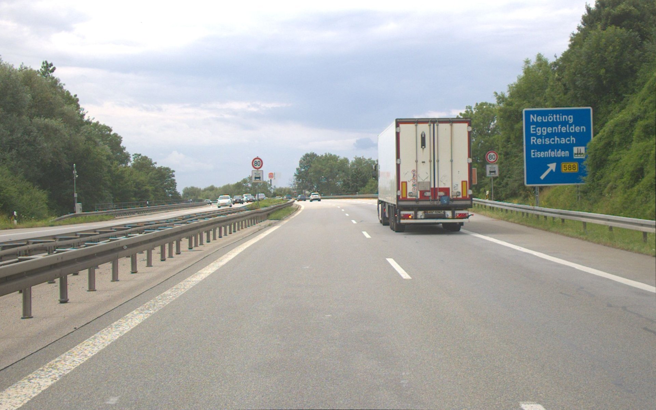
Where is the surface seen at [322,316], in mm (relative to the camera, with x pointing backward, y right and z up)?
(-14260, -40, -1400)

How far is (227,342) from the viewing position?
38.8 ft

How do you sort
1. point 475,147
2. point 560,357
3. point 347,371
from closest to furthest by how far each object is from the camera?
point 347,371 < point 560,357 < point 475,147

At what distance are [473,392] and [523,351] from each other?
2.43 meters

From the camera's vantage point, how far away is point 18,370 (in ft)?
32.3

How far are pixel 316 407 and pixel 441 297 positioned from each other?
8649mm

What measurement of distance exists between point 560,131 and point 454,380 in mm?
50009

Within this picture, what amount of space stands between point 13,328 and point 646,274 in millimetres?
12400

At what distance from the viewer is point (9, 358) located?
1065cm

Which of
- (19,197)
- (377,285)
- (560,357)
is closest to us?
(560,357)

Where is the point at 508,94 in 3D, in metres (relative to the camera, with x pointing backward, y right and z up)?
(-78.64, 12.29, 7.08)

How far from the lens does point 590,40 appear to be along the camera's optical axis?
69.9 metres

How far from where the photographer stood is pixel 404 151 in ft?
128

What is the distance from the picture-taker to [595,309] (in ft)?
50.1

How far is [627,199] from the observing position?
158 ft

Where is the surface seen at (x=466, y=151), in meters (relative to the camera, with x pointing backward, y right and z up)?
(-38.82, 4.66, 1.61)

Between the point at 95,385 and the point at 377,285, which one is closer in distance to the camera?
the point at 95,385

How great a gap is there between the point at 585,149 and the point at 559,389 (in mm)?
50338

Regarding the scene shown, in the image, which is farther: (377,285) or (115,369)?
(377,285)

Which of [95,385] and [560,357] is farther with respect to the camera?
[560,357]

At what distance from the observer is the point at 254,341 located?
11.9 metres

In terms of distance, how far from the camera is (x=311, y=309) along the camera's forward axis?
15.1 metres

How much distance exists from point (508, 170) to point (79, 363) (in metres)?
62.7
